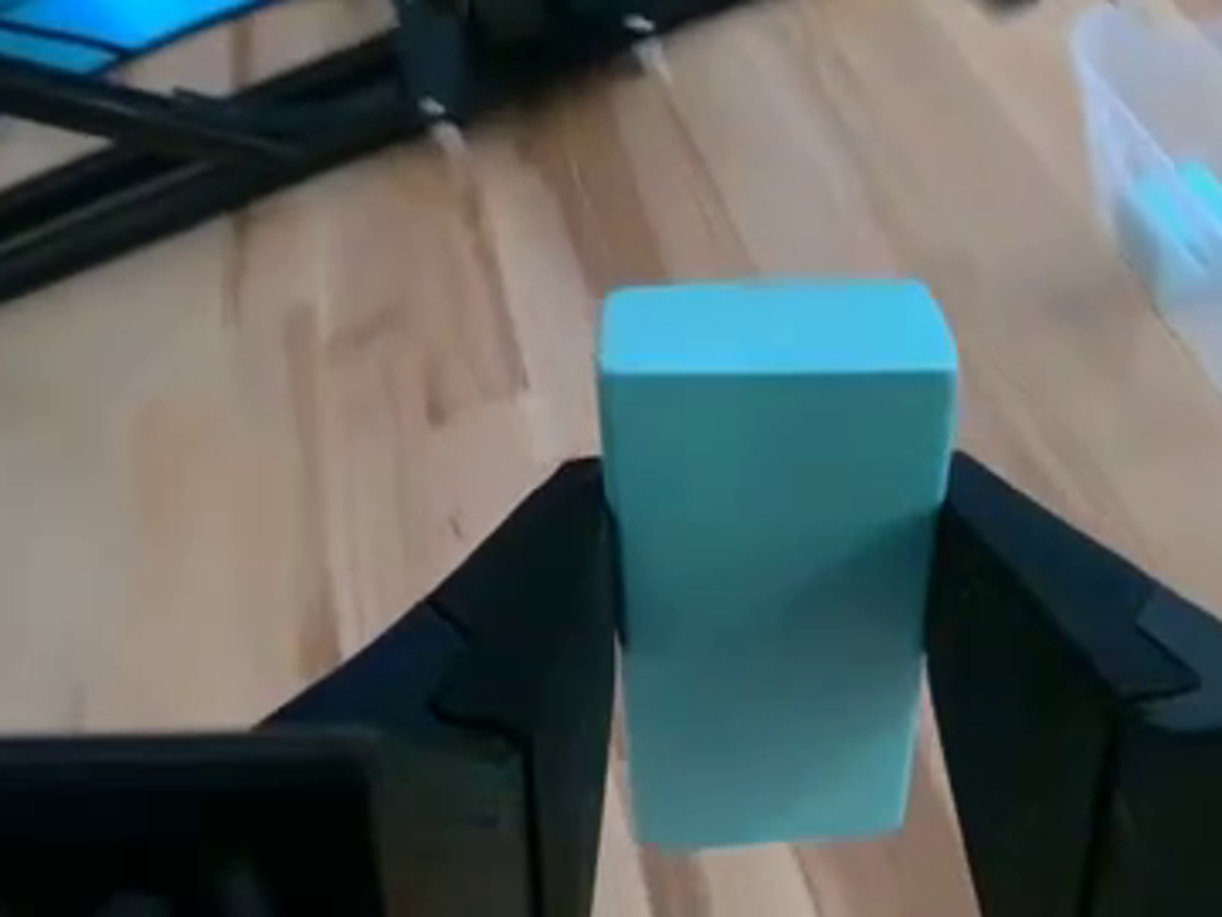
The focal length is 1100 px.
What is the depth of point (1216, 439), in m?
0.345
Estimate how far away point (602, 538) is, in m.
0.096
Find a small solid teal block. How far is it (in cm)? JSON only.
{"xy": [1179, 208], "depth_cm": 32.6}
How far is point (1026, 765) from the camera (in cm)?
7.5
